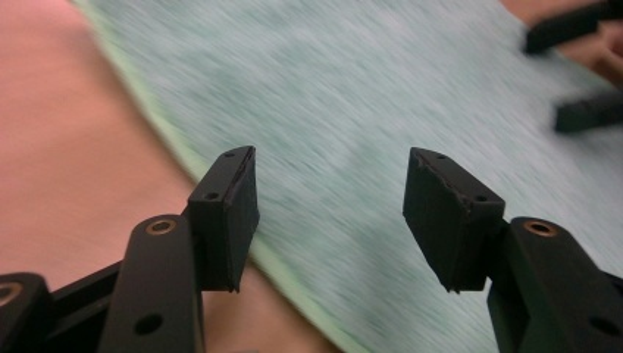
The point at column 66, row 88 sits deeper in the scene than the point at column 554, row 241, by 0.056 meters.
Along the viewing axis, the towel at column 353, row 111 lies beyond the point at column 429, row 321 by 0.037 meters.
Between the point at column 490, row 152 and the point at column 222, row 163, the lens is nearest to the point at column 222, row 163.
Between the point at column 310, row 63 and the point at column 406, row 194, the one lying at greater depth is the point at column 310, row 63.
